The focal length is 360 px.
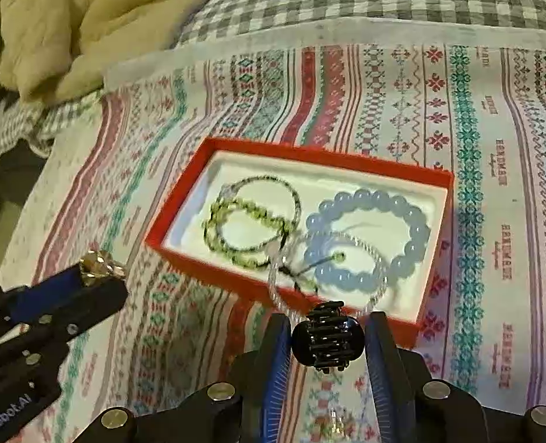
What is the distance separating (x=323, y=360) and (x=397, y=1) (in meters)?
0.360

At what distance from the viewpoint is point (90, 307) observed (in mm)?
148

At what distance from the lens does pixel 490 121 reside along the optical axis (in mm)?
237

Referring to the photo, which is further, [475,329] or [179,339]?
[179,339]

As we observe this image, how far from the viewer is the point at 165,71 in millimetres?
397

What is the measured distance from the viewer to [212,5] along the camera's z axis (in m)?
0.438

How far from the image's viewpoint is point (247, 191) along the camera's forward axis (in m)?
0.247

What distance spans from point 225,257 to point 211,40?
0.916 ft

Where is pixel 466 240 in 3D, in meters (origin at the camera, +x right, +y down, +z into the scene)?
(0.127, 0.012, 0.212)

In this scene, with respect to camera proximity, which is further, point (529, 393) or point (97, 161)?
point (97, 161)

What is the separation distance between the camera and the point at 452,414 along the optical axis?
6.2cm

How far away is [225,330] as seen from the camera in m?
0.235

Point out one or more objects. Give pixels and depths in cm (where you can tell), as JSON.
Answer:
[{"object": "red box", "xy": [176, 224], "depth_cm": 24.5}, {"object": "small pale trinket", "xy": [335, 425], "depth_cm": 18.3}, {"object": "ring", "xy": [101, 265]}]

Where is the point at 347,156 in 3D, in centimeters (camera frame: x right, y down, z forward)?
(4.4, -4.0, 21.2)

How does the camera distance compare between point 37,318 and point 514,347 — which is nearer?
point 37,318

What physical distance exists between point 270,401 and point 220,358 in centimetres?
15.8

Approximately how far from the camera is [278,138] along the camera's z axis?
0.997 feet

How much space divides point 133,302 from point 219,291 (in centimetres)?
7.9
